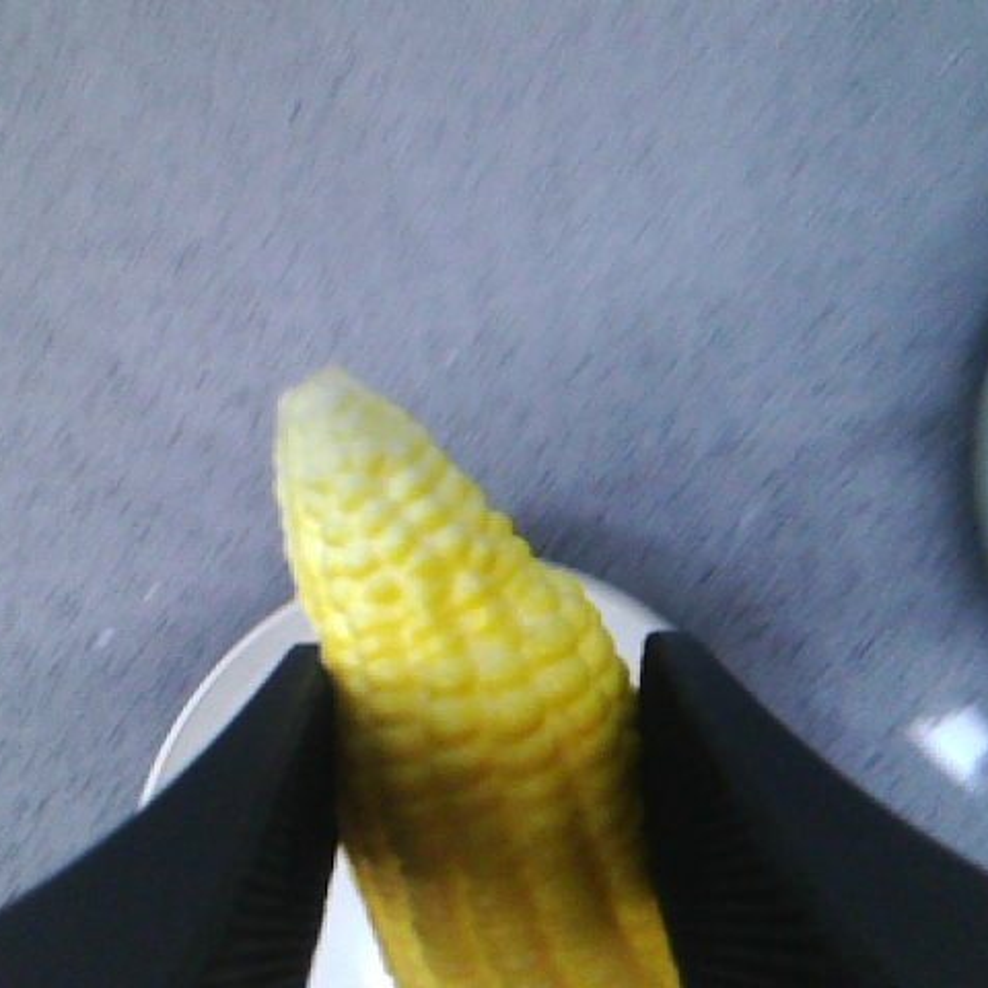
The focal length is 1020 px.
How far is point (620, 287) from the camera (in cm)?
38.0
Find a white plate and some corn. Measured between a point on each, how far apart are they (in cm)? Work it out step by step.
White plate: pixel (350, 937), depth ≈ 31.3 cm
Corn: pixel (486, 698), depth ≈ 10.6 cm
Gap across the image ≈ 13.0 cm
Depth gap = 31.3 − 10.6 = 20.7 cm
Total distance = √(gap across the image² + depth gap²) = √(13.0² + 20.7²) = 24.4 cm
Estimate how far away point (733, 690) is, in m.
0.10
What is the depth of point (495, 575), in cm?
11.1
